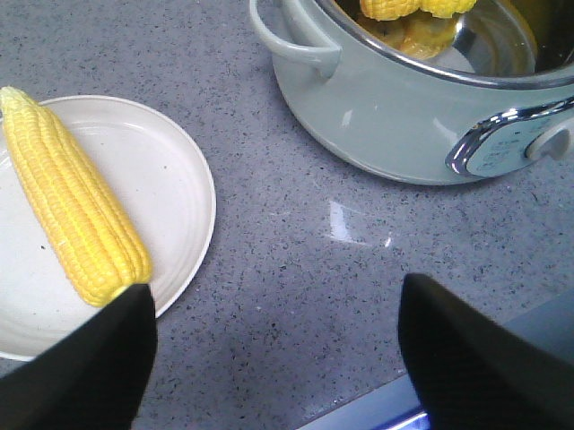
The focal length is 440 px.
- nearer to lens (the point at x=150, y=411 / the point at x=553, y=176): point at x=150, y=411
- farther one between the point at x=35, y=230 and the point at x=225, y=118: point at x=225, y=118
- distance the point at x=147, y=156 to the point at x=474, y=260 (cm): 27.0
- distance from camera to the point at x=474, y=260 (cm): 35.0
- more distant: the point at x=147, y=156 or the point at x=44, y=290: point at x=147, y=156
